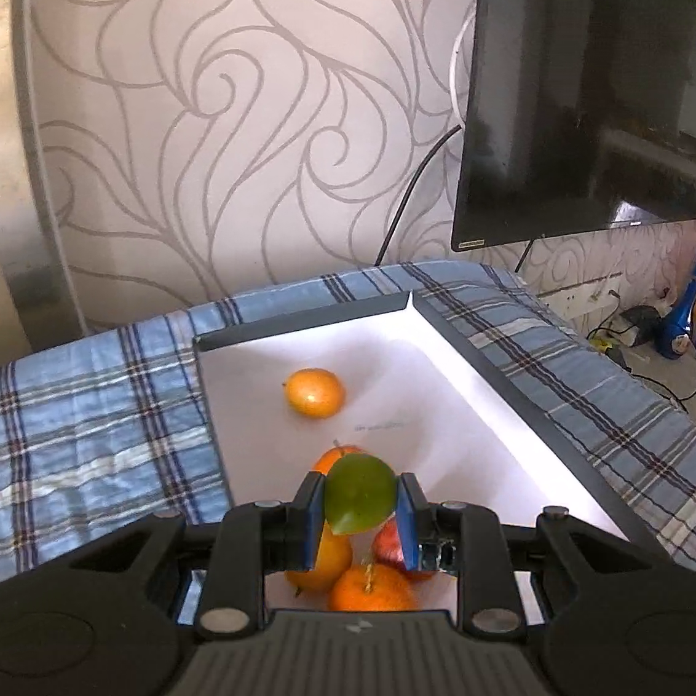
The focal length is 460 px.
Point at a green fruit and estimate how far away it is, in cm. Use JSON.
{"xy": [361, 483], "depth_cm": 13.6}
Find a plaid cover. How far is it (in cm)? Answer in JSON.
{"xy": [12, 466], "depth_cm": 24.6}
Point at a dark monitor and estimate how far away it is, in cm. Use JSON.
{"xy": [603, 97], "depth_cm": 51.1}
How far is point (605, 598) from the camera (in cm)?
6.1
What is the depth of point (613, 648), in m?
0.050
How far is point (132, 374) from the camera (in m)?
0.312
